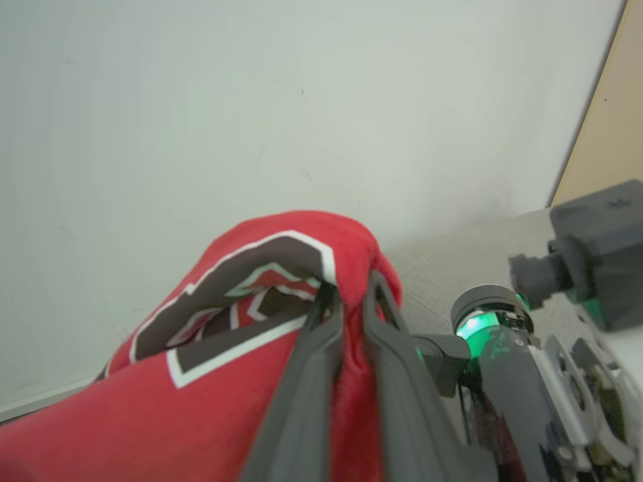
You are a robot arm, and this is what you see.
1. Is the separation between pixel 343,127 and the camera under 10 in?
No
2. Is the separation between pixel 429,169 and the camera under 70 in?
Yes
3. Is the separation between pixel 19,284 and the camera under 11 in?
No
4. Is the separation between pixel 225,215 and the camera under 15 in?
No
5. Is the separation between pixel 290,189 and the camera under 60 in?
Yes
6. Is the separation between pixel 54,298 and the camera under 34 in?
Yes
